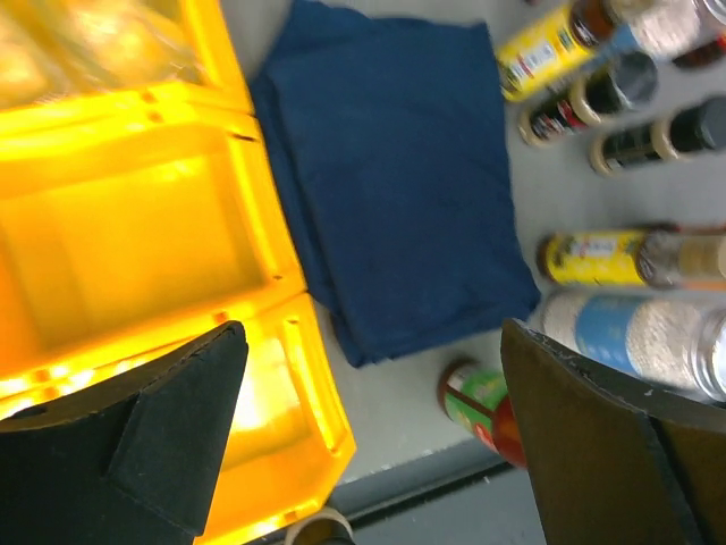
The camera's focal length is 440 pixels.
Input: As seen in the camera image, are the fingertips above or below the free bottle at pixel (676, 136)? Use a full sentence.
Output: The fingertips appear below the free bottle at pixel (676, 136) in the camera image.
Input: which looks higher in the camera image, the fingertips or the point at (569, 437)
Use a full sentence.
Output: The fingertips are higher in the camera image.
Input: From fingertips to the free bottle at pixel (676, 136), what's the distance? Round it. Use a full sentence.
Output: The free bottle at pixel (676, 136) is located 31 centimeters from the end effector's fingertips.
